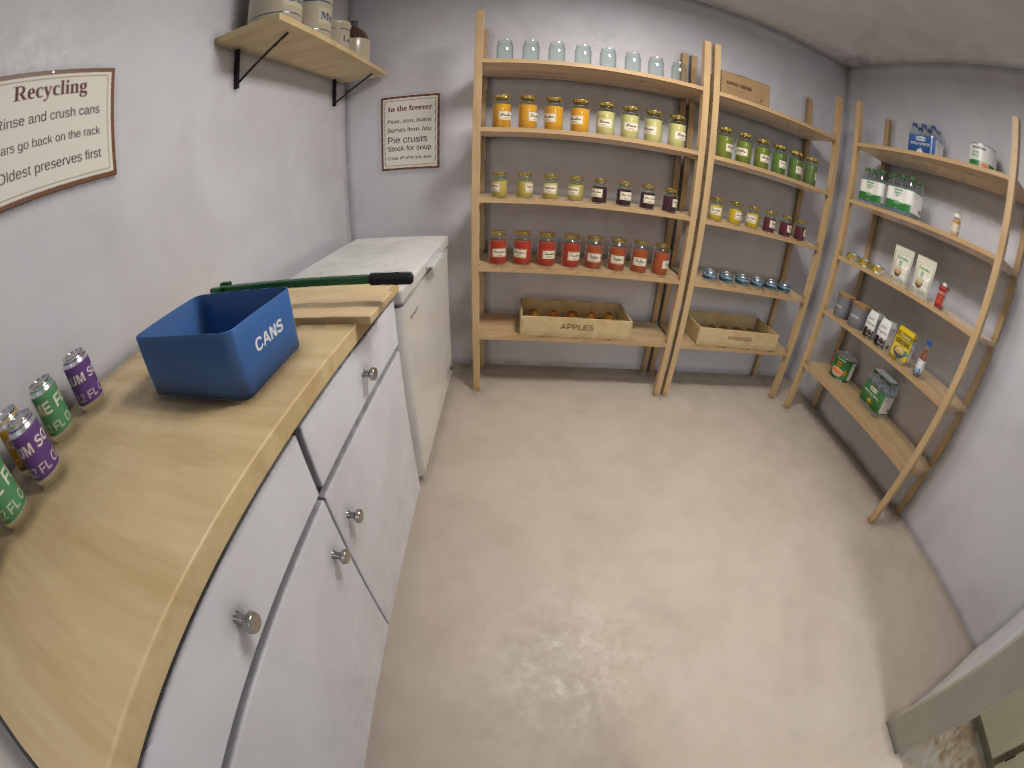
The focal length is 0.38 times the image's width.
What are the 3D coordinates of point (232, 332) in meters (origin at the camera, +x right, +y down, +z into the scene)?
(-0.403, -0.074, 0.454)

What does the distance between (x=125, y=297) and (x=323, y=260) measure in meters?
0.964

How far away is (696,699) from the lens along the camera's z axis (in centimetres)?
80.1

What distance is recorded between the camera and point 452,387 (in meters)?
2.227

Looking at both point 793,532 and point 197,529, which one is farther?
point 793,532

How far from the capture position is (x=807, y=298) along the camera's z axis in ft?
5.985

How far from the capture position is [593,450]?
70.86 inches

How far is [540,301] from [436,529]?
1.398m

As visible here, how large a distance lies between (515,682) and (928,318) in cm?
247.3

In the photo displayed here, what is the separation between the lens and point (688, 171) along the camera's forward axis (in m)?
1.758

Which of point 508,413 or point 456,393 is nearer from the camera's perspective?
point 508,413

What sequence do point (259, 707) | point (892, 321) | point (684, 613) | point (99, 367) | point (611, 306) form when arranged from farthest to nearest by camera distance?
point (611, 306) > point (892, 321) > point (684, 613) > point (99, 367) > point (259, 707)

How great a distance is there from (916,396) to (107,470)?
2886 millimetres

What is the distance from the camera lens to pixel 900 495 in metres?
1.284

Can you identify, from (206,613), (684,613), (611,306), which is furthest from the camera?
(611,306)

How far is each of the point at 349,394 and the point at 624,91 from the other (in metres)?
1.991

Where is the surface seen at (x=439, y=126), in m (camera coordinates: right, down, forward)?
(-0.380, -1.348, 1.693)

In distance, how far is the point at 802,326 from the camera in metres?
2.259

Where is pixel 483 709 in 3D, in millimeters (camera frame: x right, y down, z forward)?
(-81, 919, 821)

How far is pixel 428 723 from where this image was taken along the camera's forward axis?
76.9 cm

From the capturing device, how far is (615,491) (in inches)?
62.04

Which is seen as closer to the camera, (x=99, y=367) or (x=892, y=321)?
(x=99, y=367)

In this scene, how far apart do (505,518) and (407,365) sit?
0.693 m
